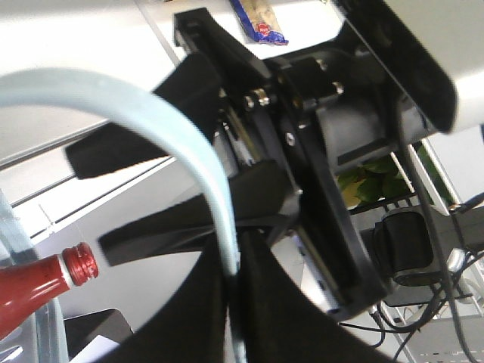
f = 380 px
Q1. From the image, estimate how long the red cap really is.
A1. approx. 2.6 cm

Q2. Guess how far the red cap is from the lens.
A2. approx. 27.4 cm

